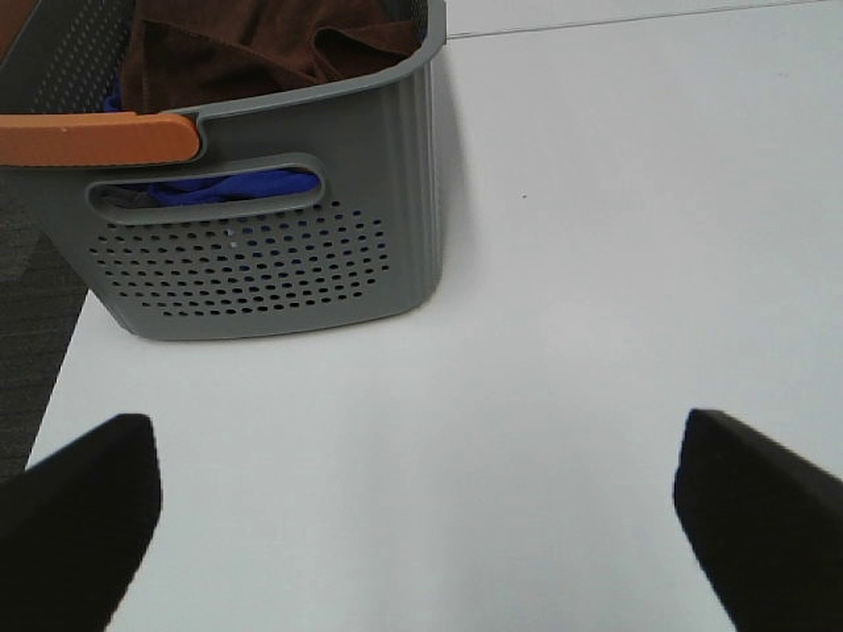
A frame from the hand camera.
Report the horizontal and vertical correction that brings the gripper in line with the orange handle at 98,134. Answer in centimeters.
14.2 centimeters left / 3.2 centimeters up
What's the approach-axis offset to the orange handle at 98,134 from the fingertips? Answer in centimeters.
20.1 centimeters
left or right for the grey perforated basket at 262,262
Left
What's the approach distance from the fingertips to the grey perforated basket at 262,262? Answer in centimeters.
26.1 centimeters
